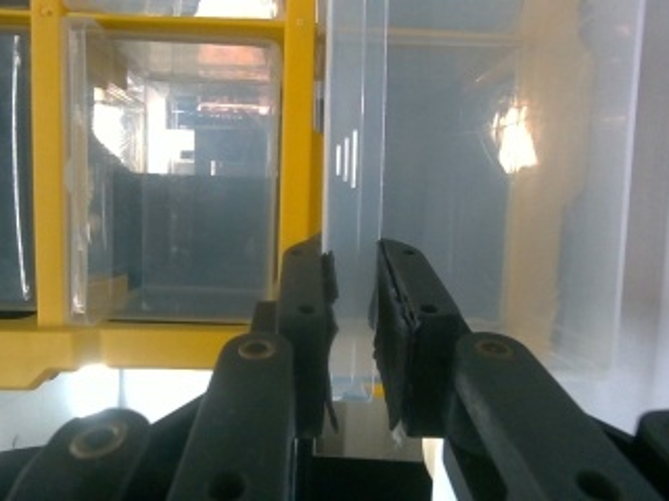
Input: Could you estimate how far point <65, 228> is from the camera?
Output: It's roughly 16.6 cm from the lens.
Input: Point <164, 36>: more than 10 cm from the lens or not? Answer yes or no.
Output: yes
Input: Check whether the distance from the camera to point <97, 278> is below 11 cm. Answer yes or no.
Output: no
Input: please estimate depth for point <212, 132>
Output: I'd estimate 18.9 cm.
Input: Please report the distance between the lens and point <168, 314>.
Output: About 18.4 cm.
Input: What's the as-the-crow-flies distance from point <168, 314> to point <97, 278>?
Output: Roughly 3.1 cm.
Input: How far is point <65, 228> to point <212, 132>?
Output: Roughly 6.9 cm.
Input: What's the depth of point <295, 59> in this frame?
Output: Looks like 17.2 cm.
